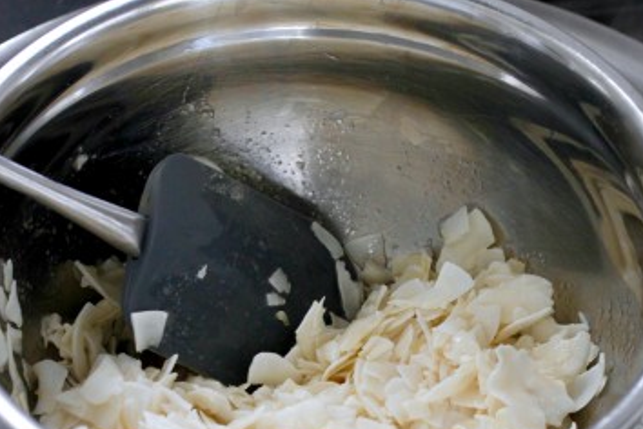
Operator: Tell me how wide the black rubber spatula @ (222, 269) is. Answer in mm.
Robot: 56 mm.
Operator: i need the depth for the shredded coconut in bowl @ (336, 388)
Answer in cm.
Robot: 46.8 cm.
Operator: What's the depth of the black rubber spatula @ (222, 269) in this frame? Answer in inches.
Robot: 18.9 in.
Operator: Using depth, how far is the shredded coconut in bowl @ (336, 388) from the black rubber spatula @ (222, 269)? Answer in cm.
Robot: 4.3 cm.
